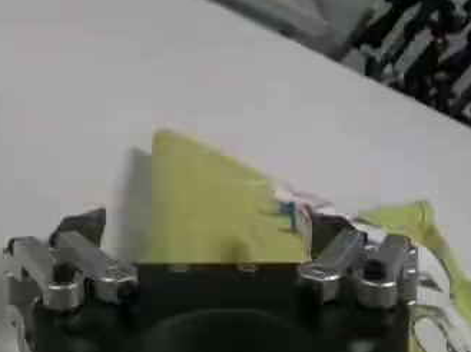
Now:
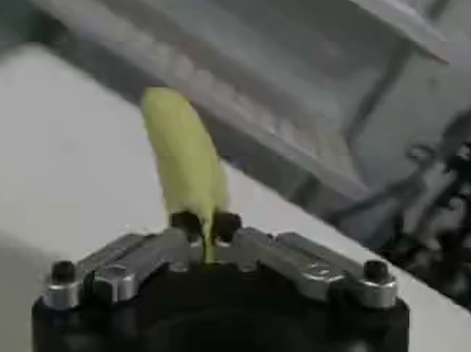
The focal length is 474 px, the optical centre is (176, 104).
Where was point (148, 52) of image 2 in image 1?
out of view
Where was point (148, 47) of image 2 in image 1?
out of view
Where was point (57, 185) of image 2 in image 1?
out of view
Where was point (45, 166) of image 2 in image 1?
out of view
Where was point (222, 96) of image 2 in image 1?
out of view
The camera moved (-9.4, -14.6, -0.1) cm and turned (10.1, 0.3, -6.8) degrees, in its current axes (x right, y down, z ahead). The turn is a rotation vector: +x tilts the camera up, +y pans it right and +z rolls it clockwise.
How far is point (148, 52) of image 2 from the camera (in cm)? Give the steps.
In image 1: out of view, so can't triangulate
Depth by eye ~ 106.2 cm
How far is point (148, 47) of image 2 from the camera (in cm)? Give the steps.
In image 1: out of view, so can't triangulate
Depth by eye ~ 108.9 cm
